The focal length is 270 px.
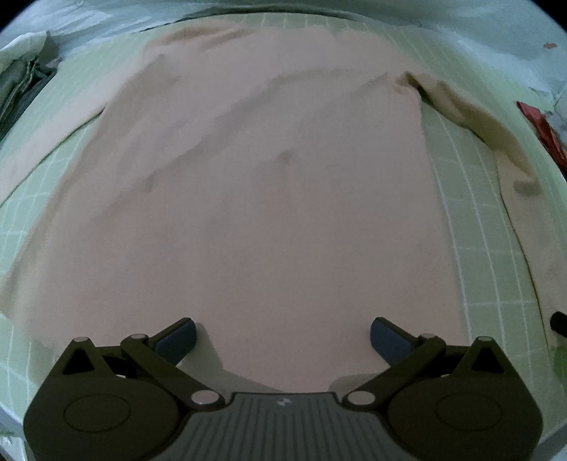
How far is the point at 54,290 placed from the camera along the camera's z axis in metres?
0.169

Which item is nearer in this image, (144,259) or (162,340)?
(162,340)

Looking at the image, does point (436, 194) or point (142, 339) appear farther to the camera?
point (436, 194)

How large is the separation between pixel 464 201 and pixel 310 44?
302 mm

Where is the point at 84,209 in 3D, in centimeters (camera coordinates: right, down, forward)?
(-17.5, -3.9, 20.1)

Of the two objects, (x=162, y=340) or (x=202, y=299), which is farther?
(x=202, y=299)

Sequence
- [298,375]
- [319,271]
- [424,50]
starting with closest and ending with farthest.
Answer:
[298,375]
[319,271]
[424,50]

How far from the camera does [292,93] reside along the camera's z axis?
24.2 cm

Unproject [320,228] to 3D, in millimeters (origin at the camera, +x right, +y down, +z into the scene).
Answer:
(34, -17, 185)

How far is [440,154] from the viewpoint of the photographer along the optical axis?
215mm

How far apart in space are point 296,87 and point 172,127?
0.139 metres

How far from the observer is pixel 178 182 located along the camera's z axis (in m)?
0.201

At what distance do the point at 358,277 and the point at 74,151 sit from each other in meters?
0.333

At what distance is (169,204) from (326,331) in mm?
147

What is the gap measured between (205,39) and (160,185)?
1.012 feet

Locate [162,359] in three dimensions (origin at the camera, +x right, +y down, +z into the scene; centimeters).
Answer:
(-3.6, 3.5, 7.7)

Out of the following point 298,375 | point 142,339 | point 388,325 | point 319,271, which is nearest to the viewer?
point 142,339

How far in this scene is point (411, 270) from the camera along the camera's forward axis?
17.3 centimetres

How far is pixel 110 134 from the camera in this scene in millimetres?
235

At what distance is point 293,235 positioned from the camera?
0.599 feet

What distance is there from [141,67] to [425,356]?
46.6 centimetres

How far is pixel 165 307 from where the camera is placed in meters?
0.164

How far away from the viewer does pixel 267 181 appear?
7.82 inches
